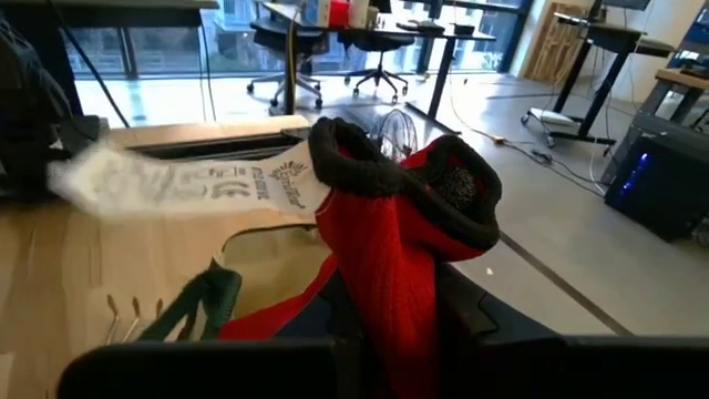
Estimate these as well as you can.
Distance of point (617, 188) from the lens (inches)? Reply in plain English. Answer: Measured from the camera, point (617, 188) is 93.3 in away.
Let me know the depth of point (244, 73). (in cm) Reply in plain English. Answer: Point (244, 73) has a depth from the camera of 334.2 cm.
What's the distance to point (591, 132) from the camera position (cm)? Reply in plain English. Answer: The distance from the camera to point (591, 132) is 309.0 cm.
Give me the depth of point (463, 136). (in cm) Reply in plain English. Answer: Looking through the camera, point (463, 136) is about 295.6 cm away.
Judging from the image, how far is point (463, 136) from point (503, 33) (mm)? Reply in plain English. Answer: Measured point to point, point (463, 136) and point (503, 33) are 2322 mm apart.
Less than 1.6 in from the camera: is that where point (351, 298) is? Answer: No.
